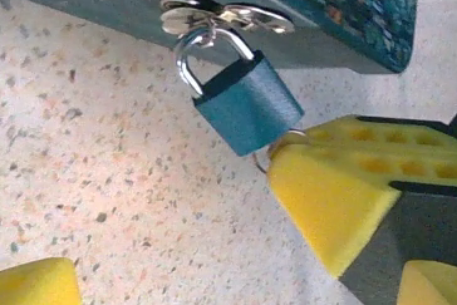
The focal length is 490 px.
Input: Find the distance between the padlock and the camera.
Output: 14 cm.
Input: Identify whether the end effector should move up or down in the wrist image to point at the padlock.
Output: Up.
